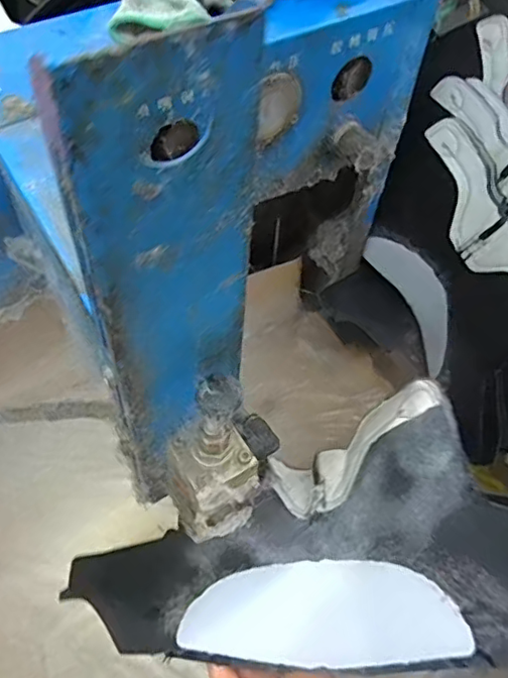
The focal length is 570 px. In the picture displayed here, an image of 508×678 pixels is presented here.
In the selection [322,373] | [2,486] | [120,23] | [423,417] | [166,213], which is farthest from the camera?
[322,373]

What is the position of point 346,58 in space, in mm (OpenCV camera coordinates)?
(72, -221, 441)

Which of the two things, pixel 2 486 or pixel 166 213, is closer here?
pixel 166 213

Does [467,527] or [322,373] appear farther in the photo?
[322,373]

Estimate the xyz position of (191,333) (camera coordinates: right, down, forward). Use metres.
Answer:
(-0.026, -0.003, 0.232)

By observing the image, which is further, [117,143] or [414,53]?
[414,53]

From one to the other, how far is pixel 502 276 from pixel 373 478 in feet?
0.81

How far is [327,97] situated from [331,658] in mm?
413

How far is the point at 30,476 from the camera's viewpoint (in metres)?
0.65

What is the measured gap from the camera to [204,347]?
24.5 centimetres

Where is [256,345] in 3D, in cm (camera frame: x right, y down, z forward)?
(0.2, 0.7, 76.2)

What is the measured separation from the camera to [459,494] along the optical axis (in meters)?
0.40

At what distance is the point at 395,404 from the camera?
0.47 metres

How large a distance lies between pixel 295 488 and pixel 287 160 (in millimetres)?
281

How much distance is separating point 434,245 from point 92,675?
0.55 m

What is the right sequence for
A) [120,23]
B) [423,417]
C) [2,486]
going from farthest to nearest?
1. [2,486]
2. [423,417]
3. [120,23]

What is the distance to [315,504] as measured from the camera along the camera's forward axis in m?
0.47

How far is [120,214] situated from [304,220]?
23.01 inches

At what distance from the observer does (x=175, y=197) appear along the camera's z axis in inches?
6.69

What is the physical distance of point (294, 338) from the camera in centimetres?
77.2

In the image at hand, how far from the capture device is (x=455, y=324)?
61.8 cm

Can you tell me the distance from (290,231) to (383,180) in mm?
171

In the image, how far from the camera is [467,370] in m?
0.60
